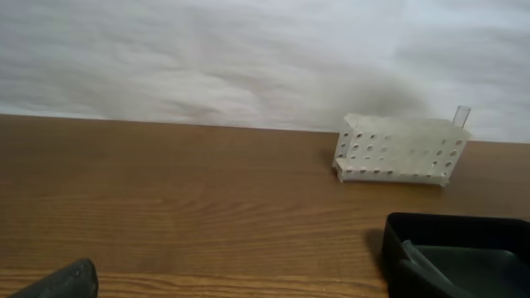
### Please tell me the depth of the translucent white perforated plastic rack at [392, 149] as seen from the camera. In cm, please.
45.5 centimeters

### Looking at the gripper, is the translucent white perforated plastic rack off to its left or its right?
right

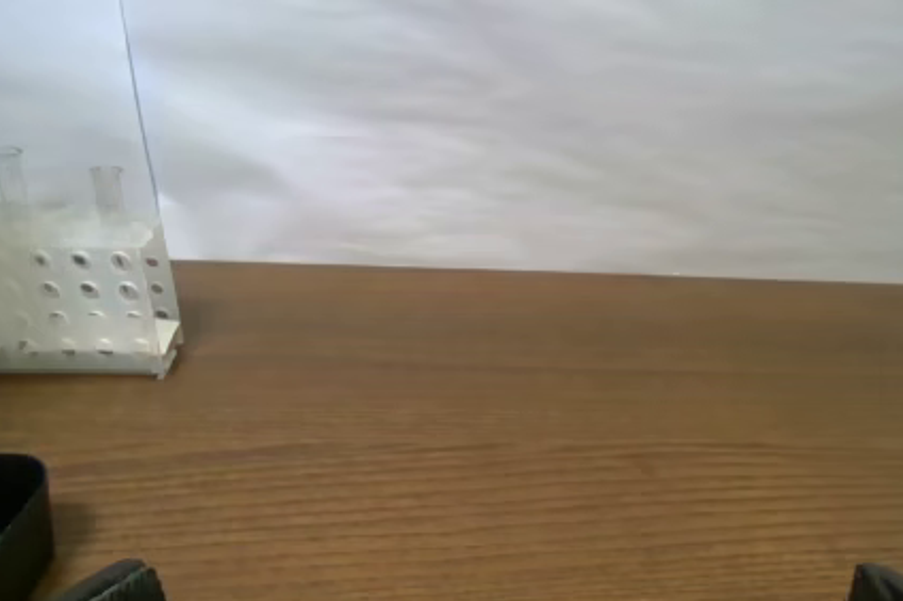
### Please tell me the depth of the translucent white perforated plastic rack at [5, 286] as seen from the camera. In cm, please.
40.6 centimeters

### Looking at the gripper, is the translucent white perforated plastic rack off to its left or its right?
left

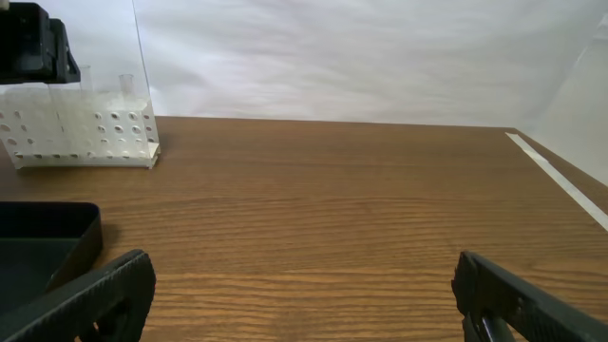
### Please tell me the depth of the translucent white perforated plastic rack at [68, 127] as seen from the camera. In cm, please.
40.4 centimeters

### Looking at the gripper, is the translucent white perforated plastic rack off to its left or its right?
left

